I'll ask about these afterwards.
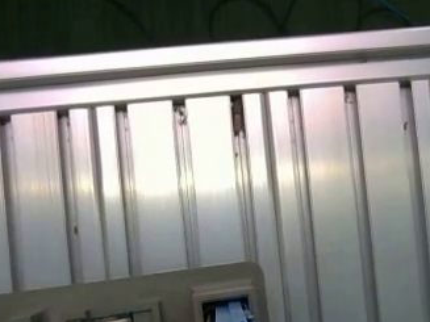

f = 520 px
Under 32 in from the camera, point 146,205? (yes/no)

yes

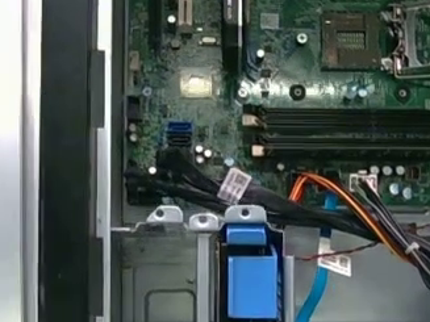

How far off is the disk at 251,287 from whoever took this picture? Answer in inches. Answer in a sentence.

In camera coordinates, the disk at 251,287 has a depth of 8.5 in.

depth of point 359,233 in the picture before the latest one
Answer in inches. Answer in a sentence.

The distance between the lens and point 359,233 in the picture before the latest one is 14.1 in.

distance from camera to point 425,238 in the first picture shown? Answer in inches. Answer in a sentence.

The z-distance from the camera to point 425,238 in the first picture shown is 14.1 in.

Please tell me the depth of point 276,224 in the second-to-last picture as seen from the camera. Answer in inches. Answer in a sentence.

Point 276,224 in the second-to-last picture lies at roughly 14.2 in from the camera.

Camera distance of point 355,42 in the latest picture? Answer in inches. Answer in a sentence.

In camera coordinates, point 355,42 in the latest picture has a depth of 14.9 in.

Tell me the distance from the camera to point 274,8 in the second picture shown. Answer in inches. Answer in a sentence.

Measured from the camera, point 274,8 in the second picture shown is 15.1 in away.

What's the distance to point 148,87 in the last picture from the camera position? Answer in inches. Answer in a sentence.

Point 148,87 in the last picture sits 14.7 in from the camera.

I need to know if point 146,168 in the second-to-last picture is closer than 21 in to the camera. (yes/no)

yes

